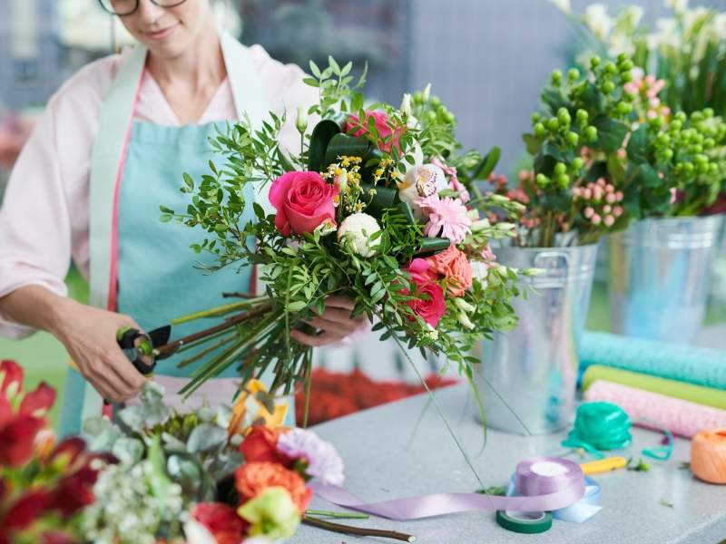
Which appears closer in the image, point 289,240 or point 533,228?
point 289,240

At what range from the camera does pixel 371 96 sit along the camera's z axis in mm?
6922

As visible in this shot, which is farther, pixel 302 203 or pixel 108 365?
pixel 108 365

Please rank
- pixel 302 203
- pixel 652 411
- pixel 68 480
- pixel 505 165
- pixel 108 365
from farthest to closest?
pixel 505 165
pixel 652 411
pixel 108 365
pixel 302 203
pixel 68 480

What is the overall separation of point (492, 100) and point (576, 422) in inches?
233

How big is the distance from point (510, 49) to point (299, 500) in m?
6.77

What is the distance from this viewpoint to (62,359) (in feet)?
13.6

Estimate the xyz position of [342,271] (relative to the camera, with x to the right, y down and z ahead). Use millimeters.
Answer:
(-25, -1, 1087)

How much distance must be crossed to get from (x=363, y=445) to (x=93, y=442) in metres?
0.75

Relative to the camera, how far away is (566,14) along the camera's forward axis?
1994 mm

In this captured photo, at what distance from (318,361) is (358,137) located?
2.64 metres

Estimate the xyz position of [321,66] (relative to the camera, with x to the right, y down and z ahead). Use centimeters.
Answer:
(-30, -150, 638)

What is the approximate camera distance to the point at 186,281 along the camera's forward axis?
4.94ft

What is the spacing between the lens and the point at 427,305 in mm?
1073

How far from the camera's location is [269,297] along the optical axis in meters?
1.22

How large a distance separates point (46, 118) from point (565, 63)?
620cm

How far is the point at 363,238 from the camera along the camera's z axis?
3.39 ft

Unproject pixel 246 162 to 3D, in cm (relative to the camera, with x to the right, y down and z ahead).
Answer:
(-15, -14, 112)

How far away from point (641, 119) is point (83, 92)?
3.48 ft

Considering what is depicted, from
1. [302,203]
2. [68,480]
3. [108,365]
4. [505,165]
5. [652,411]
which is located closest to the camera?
[68,480]

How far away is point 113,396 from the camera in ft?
4.34

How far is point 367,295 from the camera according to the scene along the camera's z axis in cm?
108
